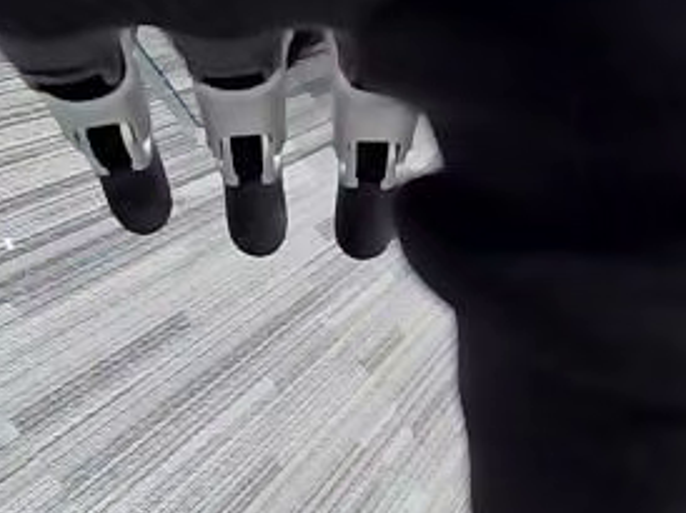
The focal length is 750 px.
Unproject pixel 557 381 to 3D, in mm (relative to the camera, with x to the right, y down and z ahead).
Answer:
(18, 11, 65)

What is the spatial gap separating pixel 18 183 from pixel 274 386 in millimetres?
342

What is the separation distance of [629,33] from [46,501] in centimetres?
64.0

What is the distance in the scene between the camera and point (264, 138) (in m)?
0.16

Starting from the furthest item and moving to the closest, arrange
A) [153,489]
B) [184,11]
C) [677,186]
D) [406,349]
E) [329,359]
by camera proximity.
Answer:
[406,349]
[329,359]
[153,489]
[184,11]
[677,186]

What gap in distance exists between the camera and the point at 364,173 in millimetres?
161

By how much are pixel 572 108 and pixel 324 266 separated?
3.115 feet

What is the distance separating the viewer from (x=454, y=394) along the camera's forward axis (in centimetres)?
108.5

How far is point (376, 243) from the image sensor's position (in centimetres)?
17.8

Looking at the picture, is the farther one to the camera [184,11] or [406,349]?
[406,349]

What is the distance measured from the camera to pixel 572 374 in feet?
0.21

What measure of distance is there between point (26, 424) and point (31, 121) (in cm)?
32.7

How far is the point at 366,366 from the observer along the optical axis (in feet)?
3.21

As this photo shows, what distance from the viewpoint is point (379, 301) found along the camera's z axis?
1062 millimetres

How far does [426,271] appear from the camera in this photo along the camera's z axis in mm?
74

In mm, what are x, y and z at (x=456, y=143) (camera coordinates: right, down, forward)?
(10, -9, 68)

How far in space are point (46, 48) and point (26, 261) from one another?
2.140ft

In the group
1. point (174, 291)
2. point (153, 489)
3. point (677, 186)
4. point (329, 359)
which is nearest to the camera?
point (677, 186)

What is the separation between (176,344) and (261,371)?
0.11 meters

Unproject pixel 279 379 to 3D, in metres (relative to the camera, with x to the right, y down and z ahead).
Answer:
(-0.073, 0.141, 0.853)

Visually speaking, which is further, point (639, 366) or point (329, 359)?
point (329, 359)

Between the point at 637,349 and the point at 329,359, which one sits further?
the point at 329,359

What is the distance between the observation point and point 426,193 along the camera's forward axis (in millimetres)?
73
